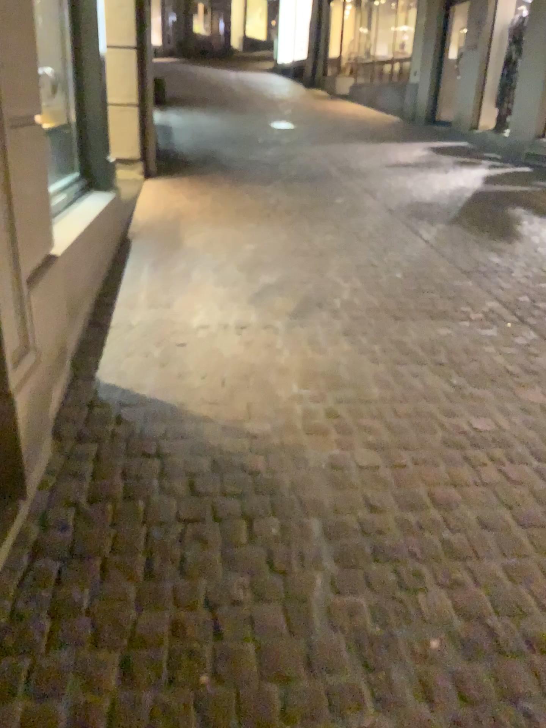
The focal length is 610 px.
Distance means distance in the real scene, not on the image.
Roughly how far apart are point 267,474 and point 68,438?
28.6 inches

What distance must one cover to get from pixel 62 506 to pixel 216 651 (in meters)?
0.70

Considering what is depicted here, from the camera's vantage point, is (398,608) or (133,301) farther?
(133,301)

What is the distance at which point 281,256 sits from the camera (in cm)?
414

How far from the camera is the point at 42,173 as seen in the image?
2043 mm

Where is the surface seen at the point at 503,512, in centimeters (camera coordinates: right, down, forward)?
(75, 50, 198)

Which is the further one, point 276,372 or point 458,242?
point 458,242

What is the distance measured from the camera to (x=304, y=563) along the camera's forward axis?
174 centimetres

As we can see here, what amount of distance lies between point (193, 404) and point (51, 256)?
2.52ft

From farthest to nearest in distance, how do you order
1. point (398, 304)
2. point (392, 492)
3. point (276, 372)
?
point (398, 304) > point (276, 372) > point (392, 492)

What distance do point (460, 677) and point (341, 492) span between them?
0.69 metres

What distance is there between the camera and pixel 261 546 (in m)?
1.78

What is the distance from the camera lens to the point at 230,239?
440 centimetres

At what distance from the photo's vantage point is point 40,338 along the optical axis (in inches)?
78.0

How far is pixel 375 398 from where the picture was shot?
2564 mm

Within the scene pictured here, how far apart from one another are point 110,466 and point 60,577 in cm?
48

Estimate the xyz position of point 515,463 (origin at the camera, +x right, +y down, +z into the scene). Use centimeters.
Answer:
(88, 39, 222)

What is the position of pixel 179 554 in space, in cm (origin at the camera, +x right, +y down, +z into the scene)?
(-26, 56, 173)

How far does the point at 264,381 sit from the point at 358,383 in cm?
41

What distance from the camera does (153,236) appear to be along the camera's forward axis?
4344 millimetres

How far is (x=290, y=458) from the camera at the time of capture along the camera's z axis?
2172mm

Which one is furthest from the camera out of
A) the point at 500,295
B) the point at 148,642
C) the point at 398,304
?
the point at 500,295

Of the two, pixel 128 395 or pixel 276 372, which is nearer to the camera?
pixel 128 395
